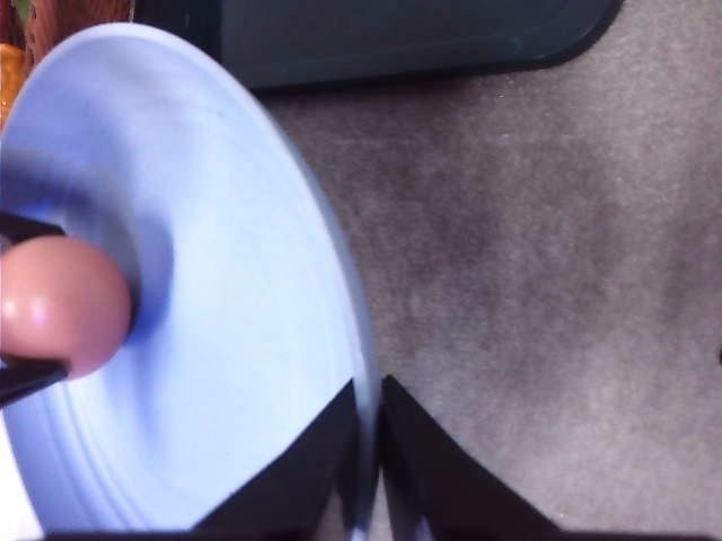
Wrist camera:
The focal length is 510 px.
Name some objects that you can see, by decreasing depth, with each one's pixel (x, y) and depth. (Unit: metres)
1. orange object: [11, 58]; 0.313 m
2. black plastic tray: [266, 44]; 0.245 m
3. red ball: [64, 299]; 0.170 m

